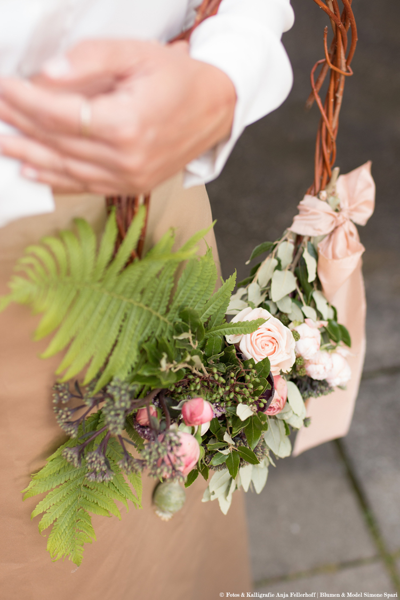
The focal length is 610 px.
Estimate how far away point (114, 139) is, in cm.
30.5
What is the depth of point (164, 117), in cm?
31.4
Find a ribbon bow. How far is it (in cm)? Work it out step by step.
Position in the image: (338, 226)
Edge pixels: (326, 297), (368, 161)
Apparent span = √((368 − 326)² + (297 − 161)²) = 142 px
Real span ≈ 11.5 cm
Depth = focal length × real span / apparent span = 610 × 11.5 / 142 = 49.4 cm
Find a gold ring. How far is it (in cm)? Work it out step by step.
Position in the image: (85, 119)
Edge pixels: (85, 137), (86, 100)
Apparent span = √((86 − 85)² + (137 − 100)²) = 37 px
Real span ≈ 1.8 cm
Depth = focal length × real span / apparent span = 610 × 1.8 / 37 = 29.7 cm
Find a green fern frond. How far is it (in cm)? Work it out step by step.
Position in the image: (79, 498)
Edge pixels: (49, 552), (112, 439)
Apparent span = √((112 − 49)² + (552 − 439)²) = 129 px
Real span ≈ 9.0 cm
Depth = focal length × real span / apparent span = 610 × 9.0 / 129 = 42.6 cm
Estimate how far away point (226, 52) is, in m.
0.34
